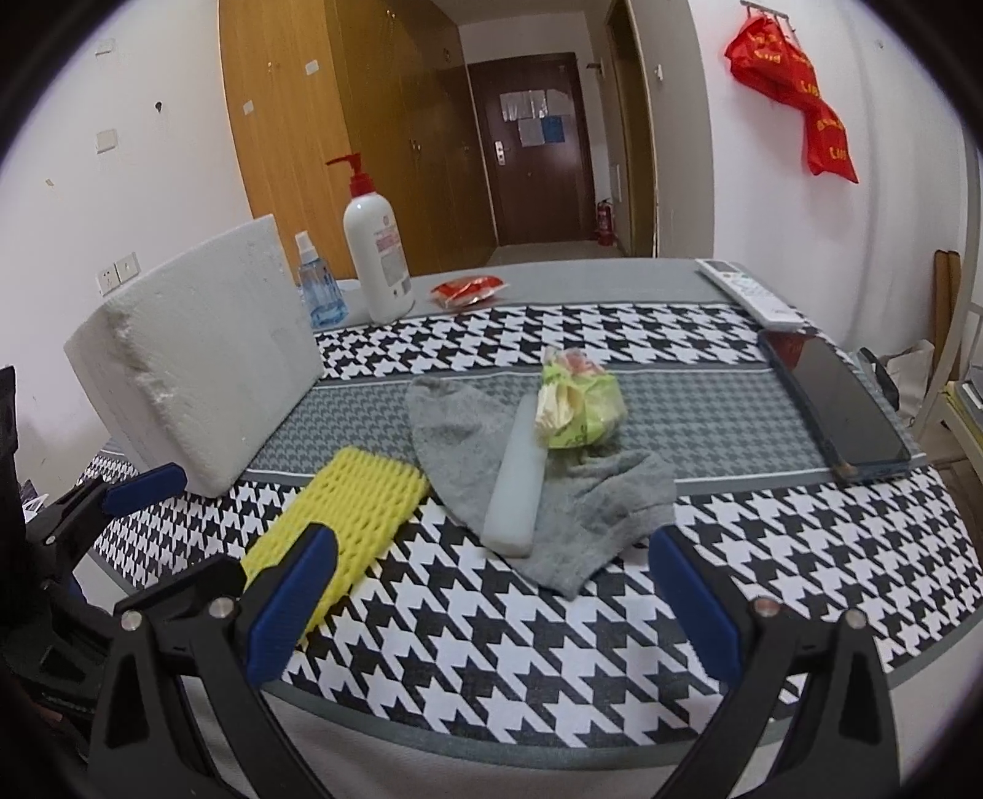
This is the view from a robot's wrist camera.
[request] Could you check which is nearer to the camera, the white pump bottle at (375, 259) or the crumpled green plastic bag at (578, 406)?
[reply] crumpled green plastic bag
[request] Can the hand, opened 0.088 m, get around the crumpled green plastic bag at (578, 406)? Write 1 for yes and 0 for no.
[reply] 1
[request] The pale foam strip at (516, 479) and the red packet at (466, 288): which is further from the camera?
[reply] red packet
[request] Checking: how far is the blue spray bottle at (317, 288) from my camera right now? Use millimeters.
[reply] 418
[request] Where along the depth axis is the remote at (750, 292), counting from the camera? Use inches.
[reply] 11.9
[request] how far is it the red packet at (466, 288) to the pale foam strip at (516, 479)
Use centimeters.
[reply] 26.2
